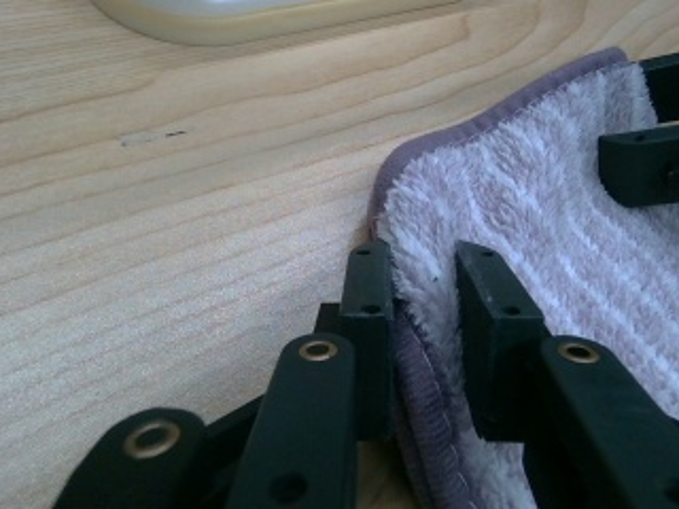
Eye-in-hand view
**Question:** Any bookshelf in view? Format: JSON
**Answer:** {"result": false}

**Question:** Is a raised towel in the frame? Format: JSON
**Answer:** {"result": true}

